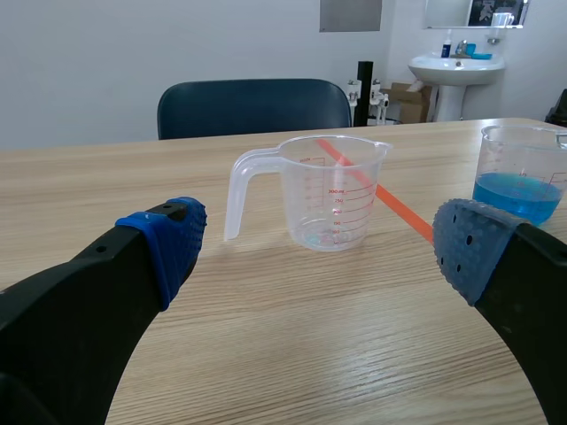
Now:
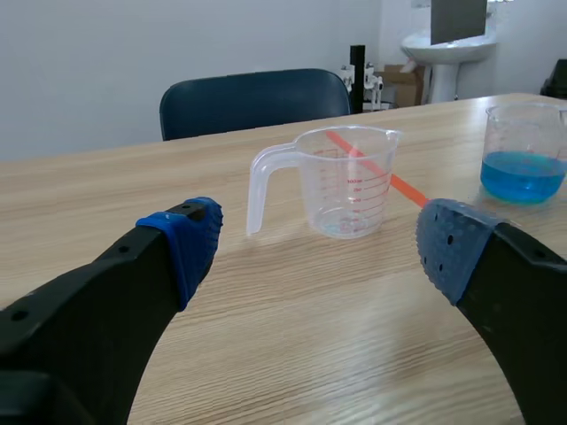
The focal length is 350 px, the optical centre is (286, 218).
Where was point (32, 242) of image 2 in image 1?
[2, 231]
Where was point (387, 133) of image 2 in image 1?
[376, 144]
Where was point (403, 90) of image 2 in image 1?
[409, 109]
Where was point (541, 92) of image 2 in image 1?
[546, 120]
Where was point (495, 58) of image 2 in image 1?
[502, 84]
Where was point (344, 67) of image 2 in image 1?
[351, 82]
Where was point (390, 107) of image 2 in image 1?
[393, 124]
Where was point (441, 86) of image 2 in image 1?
[447, 107]
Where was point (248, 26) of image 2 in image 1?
[257, 34]
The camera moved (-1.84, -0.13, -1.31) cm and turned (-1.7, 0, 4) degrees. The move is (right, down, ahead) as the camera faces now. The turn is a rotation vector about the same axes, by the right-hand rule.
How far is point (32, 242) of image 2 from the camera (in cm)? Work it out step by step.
Same point in image 1: (2, 231)
Lens distortion: small
Corrected for the turn = (2, 231) rotated by (1.7, 0, -4) degrees = (4, 240)
Disparity in x = 4 - 32 = -28 px
Pixels from centre = 4 - 286 = -282 px
Depth = (focal length * move right - pixels from centre * move ahead) / disparity = (350 * (-1.84) - (-282) * (-1.31)) / (-28) = (-644 - 369.42) / (-28) = -1013.42 / (-28) = 36.2 cm
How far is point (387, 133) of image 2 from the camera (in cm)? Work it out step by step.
Same point in image 1: (376, 144)
Lens distortion: small
Corrected for the turn = (376, 144) rotated by (1.7, 0, -4) degrees = (371, 127)
Disparity in x = 371 - 387 = -16 px
Pixels from centre = 371 - 286 = 85 px
Depth = (focal length * move right - pixels from centre * move ahead) / disparity = (350 * (-1.84) - 85 * (-1.31)) / (-16) = (-644 - (-111.35)) / (-16) = -532.65 / (-16) = 33.3 cm
